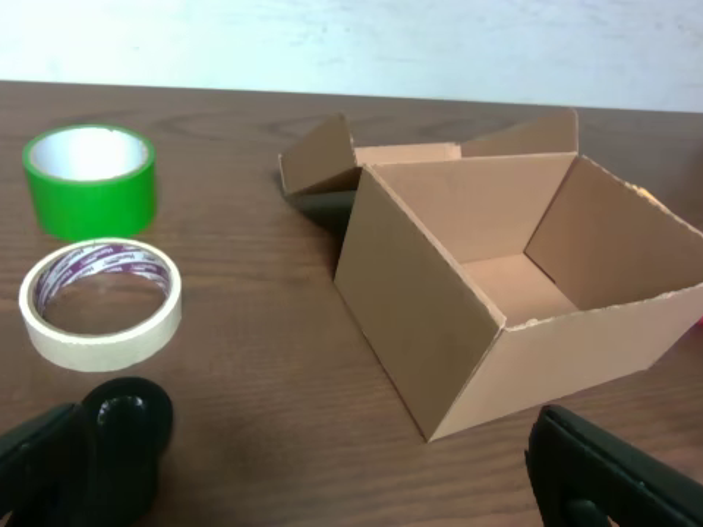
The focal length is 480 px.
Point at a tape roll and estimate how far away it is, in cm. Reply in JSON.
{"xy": [109, 255], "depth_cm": 31.6}
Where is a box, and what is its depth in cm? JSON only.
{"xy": [526, 278], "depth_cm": 39.2}
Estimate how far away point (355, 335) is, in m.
0.317
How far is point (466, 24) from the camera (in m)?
0.631
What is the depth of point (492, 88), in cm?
70.7
